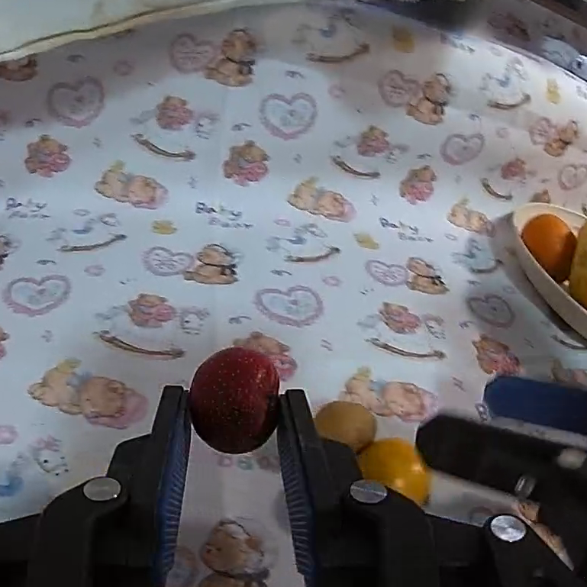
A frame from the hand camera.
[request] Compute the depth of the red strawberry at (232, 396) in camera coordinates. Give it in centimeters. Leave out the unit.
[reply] 10.8
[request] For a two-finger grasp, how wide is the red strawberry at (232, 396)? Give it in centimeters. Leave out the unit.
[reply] 2.2
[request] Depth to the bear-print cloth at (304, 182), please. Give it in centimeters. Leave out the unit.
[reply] 31.9
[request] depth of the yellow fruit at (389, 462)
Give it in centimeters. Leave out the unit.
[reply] 14.4
